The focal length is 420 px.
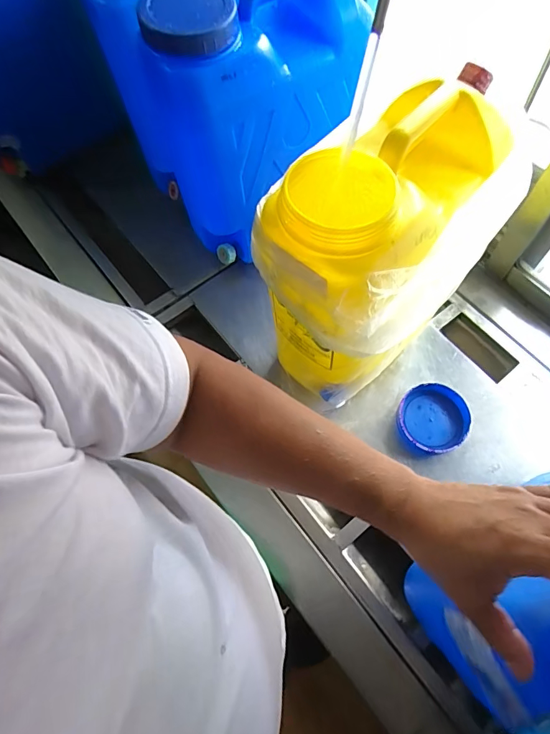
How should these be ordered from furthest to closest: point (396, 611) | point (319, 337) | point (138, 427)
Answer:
point (396, 611)
point (319, 337)
point (138, 427)

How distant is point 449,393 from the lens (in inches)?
27.78

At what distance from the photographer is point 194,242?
42.66 inches

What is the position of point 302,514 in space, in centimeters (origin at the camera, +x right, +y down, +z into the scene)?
(4.6, 23.3, 66.1)

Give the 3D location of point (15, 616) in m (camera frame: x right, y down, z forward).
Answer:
(-0.098, 0.095, 0.167)

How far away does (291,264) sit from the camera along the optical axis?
0.436 m

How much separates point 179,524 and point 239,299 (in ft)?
1.929

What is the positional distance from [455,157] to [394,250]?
177 millimetres

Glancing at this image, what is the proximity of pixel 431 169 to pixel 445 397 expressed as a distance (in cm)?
37.9

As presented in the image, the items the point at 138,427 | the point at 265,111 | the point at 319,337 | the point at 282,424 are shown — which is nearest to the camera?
the point at 138,427

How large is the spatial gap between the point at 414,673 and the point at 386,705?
5.8cm

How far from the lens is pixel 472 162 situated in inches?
18.91

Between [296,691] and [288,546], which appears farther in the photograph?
[296,691]

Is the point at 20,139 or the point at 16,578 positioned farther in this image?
the point at 20,139

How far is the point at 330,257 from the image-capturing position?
0.396m

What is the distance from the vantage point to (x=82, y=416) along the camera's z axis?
0.753 feet

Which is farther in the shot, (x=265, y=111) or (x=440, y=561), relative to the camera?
(x=265, y=111)

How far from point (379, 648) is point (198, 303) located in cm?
65.6

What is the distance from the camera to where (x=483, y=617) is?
0.266m

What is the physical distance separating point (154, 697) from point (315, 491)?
0.518ft

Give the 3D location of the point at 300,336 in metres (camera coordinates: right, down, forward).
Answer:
(0.038, -0.041, 0.561)

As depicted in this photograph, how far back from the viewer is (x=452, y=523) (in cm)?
27.3

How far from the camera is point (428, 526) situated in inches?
11.14
